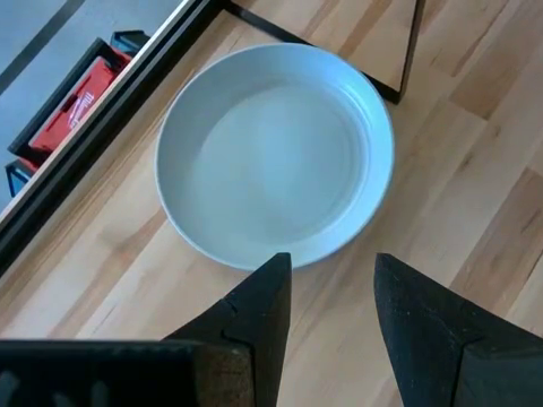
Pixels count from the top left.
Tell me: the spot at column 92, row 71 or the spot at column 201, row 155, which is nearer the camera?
The spot at column 201, row 155
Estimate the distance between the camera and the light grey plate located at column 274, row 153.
0.322 m
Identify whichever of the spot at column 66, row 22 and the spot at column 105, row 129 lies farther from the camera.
The spot at column 66, row 22
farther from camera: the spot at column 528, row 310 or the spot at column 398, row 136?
The spot at column 398, row 136
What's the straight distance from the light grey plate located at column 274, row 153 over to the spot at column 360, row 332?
0.164 m
